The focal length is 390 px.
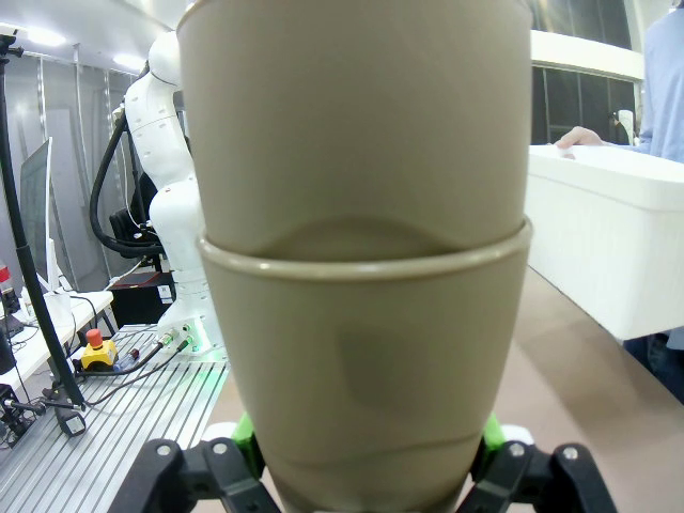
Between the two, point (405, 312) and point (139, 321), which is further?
point (139, 321)

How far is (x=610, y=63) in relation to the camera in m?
4.862

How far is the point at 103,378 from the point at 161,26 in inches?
146.72

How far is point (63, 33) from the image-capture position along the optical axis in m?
2.359

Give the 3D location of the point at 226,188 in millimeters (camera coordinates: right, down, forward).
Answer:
(-20, -14, 62)

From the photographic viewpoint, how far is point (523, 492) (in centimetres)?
8.2

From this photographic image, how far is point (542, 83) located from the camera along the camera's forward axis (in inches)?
213.17

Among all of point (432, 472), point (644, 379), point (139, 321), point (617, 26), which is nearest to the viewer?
point (432, 472)

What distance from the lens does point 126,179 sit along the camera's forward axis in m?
3.557

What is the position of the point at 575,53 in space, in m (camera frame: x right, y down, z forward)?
(3.972, -3.683, 4.945)

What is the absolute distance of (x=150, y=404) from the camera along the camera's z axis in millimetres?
684

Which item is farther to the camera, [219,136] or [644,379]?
[644,379]

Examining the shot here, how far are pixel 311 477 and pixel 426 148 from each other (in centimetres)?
7.7

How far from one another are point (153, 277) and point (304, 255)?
2541 millimetres

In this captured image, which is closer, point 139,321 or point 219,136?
point 219,136

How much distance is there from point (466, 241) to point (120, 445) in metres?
0.733

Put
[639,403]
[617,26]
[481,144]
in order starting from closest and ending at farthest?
[481,144] < [639,403] < [617,26]

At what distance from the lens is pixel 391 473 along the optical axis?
3.16 inches

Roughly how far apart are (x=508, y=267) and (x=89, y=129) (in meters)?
4.529

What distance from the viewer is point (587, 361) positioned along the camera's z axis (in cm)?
45.7

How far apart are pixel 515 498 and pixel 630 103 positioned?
8.103 metres

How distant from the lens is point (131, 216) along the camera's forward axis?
8.701ft

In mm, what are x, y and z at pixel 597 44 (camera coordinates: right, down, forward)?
(4445, -3927, 4776)
